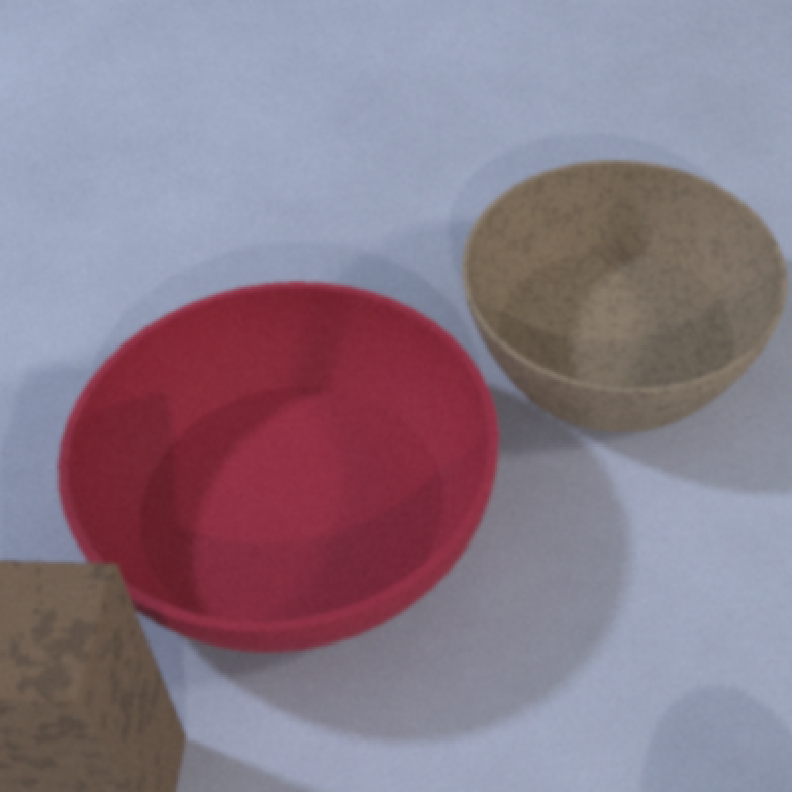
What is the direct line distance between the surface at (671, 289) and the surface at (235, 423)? 12.4 centimeters
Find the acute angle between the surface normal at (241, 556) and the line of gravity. 0°
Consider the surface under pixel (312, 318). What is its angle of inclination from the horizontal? 74°
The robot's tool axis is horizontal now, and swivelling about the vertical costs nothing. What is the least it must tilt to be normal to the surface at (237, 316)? 10°
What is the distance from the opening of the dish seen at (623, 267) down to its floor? 2.5 centimeters
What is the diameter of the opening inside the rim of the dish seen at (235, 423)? 9.6 centimeters
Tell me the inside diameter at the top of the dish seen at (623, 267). 8.0 centimeters
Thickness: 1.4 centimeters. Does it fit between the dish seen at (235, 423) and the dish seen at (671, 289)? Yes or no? no
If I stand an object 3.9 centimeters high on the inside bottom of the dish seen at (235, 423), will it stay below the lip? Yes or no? no
